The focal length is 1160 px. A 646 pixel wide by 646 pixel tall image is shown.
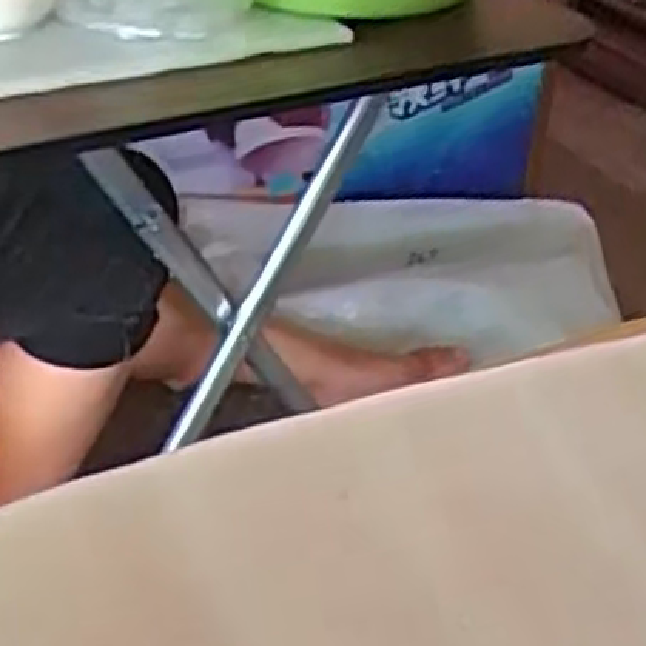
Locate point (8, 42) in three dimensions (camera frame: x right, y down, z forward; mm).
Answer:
(-230, -205, 843)

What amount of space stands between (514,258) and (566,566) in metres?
1.275

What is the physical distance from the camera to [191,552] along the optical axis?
0.414 m

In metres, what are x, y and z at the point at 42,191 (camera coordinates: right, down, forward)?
(-0.216, -0.101, 0.890)

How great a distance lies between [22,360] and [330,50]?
38.2 centimetres

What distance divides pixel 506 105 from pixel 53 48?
1003 mm

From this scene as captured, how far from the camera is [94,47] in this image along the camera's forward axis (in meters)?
0.853

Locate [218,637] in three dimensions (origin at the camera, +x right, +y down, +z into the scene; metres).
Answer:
(-0.036, 0.108, 0.400)

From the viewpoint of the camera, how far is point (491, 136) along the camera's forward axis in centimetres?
175.3

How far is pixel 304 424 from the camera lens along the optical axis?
43.5 centimetres

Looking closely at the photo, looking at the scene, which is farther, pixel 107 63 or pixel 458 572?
pixel 107 63

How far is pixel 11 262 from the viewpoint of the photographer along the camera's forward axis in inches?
35.24

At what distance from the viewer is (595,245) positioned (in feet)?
5.620

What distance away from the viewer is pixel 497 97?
1.711 metres

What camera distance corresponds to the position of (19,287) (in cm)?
92.6

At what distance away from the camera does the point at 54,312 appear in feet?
3.149

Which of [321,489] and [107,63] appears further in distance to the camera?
[107,63]

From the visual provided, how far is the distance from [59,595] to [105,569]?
0.059 feet

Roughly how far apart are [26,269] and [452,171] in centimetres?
98.7

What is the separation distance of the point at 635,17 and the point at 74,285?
1.638 meters
